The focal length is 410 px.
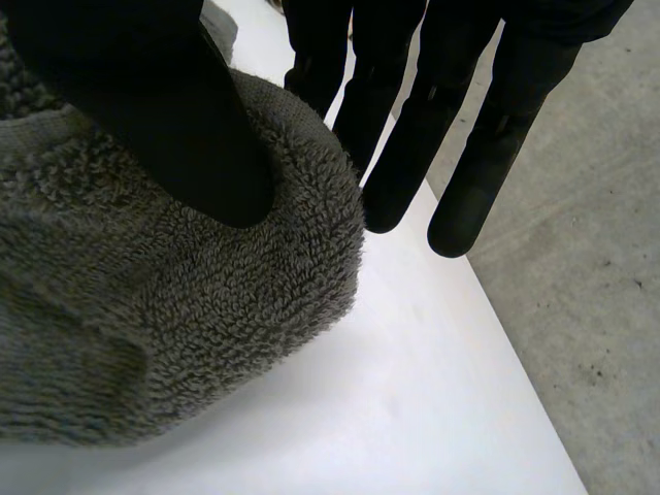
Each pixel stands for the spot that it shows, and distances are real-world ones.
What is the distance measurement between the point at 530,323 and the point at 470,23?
52.4 cm

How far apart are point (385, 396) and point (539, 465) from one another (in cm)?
25.1

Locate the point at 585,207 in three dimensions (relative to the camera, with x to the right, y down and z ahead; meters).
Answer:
(0.341, -0.048, 0.532)

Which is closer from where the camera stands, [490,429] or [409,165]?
[409,165]

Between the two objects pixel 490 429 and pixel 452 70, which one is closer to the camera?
pixel 452 70

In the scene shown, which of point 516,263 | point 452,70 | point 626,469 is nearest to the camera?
point 452,70

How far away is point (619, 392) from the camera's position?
18.51 inches

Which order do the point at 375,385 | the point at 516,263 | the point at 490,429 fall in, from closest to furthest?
the point at 375,385 < the point at 490,429 < the point at 516,263

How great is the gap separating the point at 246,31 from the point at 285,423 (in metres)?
0.401

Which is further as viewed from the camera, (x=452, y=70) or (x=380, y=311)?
(x=380, y=311)

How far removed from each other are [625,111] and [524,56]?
0.550 meters

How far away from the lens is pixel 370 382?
0.264 m

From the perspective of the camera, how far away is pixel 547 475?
40.2 centimetres

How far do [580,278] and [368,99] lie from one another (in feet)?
1.645

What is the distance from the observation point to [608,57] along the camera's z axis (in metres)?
0.549

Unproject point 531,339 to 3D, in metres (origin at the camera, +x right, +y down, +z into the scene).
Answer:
(0.276, 0.128, 0.543)

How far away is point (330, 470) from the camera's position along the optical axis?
7.93 inches

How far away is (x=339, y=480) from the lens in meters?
0.203

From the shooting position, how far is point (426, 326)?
0.373 meters

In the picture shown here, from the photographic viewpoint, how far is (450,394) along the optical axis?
0.337 m

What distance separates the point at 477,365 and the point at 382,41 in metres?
0.375

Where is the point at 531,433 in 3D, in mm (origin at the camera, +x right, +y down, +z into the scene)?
(220, 203, 432)

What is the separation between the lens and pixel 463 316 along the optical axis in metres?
0.468
